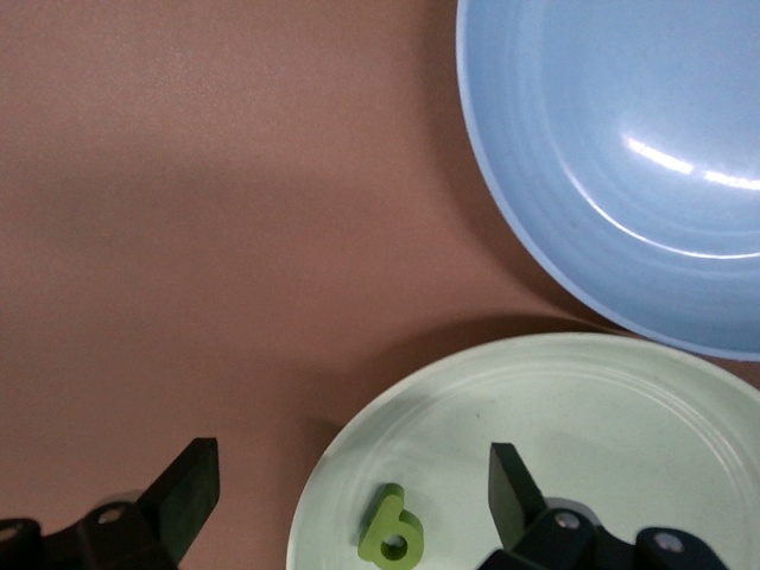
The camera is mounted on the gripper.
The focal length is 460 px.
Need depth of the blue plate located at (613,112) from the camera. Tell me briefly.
The depth is 15.5 centimetres.
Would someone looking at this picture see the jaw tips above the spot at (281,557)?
Yes.
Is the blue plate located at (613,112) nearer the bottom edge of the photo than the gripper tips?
No.
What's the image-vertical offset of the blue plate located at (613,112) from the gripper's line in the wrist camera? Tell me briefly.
I'd say 12.3 centimetres up.
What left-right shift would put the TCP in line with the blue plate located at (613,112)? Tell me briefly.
That's 8.8 centimetres right.
